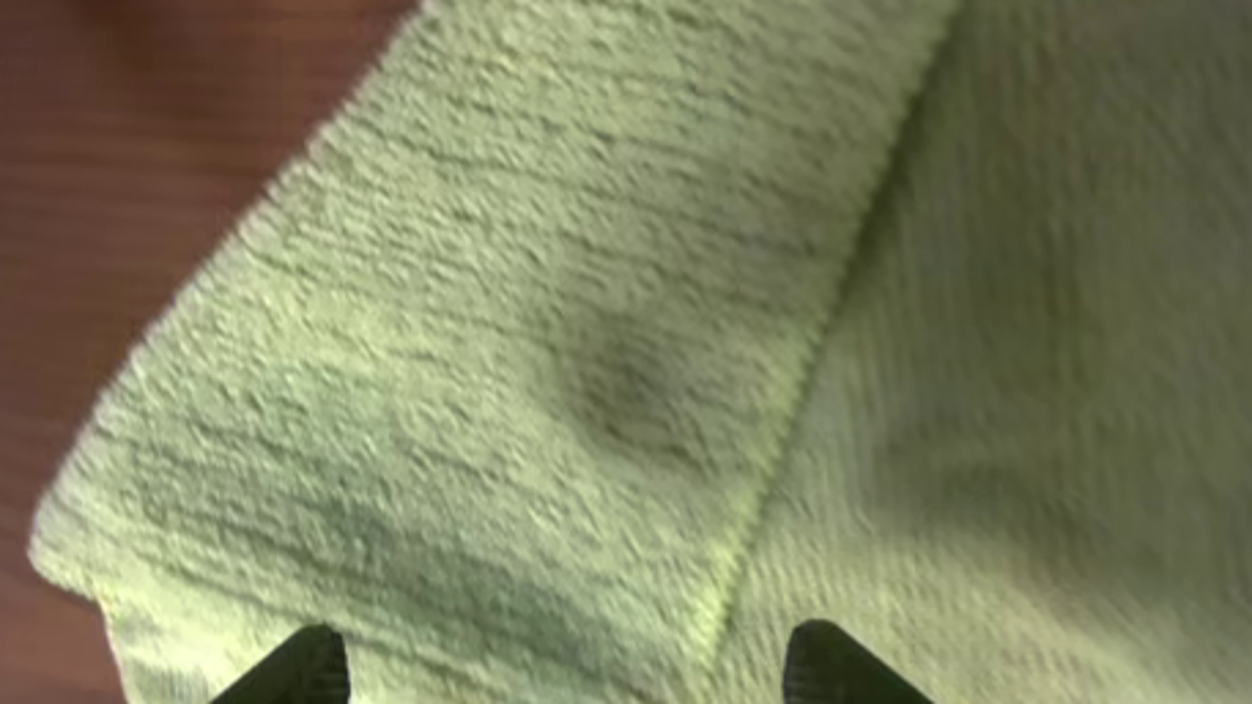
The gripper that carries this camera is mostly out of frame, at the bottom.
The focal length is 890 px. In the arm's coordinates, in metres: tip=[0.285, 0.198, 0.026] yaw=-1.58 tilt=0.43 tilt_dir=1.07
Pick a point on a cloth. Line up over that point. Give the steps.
Cloth: at (1102, 494)
Spot straight below the gripper: (654, 553)
Gap right in the picture ≈ 0.055 m
Gap up in the picture ≈ 0.017 m
Picture right, in the arm's axes = (cos(yaw), sin(yaw)) = (cos(-1.58), sin(-1.58)) = (-0.009, -1.000)
Picture up, in the arm's axes = (-sin(yaw), cos(yaw)) = (1.000, -0.009)
Move = gap right × picture right + gap up × picture up = 0.055 × (-0.009, -1.000) + 0.017 × (1.000, -0.009) = (0.017, -0.055) m
Goal = tip + move = (0.285, 0.198) + (0.017, -0.055) = (0.302, 0.143) m
Length of the move = √(0.017² + (-0.055)²) = 0.058 m
Already lined up (within 0.02 m)? 0.058 ≥ 0.02, so no
